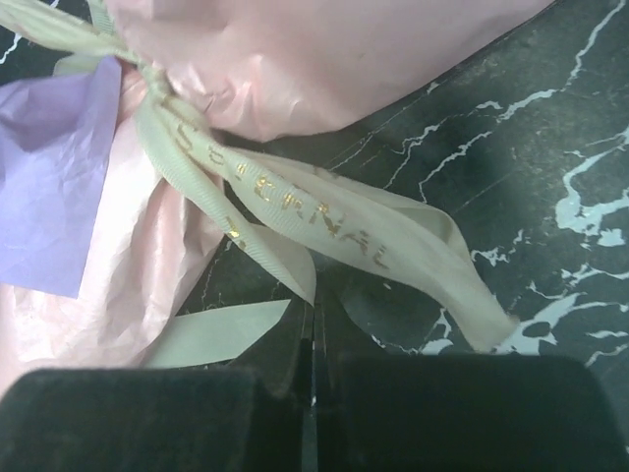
The distance between the lens and point (548, 121) is 5.4 inches.
The distance from the camera to point (558, 345) is 6.1 inches.
Seen from the camera, point (540, 261) lies at a depth of 5.9 inches.
In this photo, of point (394, 421) and point (298, 255), the more distant one is point (298, 255).
The z-distance from the camera to point (514, 208) is 5.9 inches.
Seen from the camera, point (514, 149) lies at a depth of 5.7 inches.
The distance of point (540, 261) from point (514, 149) is about 1.6 inches.
